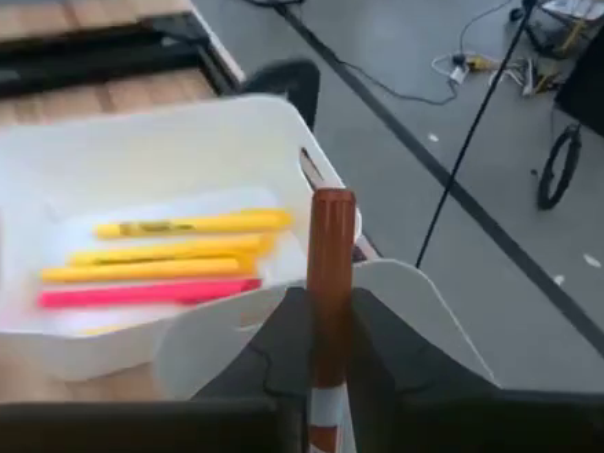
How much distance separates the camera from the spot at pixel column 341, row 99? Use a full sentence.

Along the camera's viewing axis, the spot at pixel column 341, row 99 is 194.4 cm out.

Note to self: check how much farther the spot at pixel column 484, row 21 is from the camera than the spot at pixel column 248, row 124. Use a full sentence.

The depth offset of the spot at pixel column 484, row 21 relative to the spot at pixel column 248, row 124 is 231.4 cm.

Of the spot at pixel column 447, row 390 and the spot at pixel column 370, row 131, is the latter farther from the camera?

yes

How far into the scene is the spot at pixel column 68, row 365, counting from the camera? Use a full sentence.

The spot at pixel column 68, row 365 is at a depth of 22.9 cm.

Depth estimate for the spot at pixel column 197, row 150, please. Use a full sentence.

The image puts the spot at pixel column 197, row 150 at a depth of 31.4 cm.

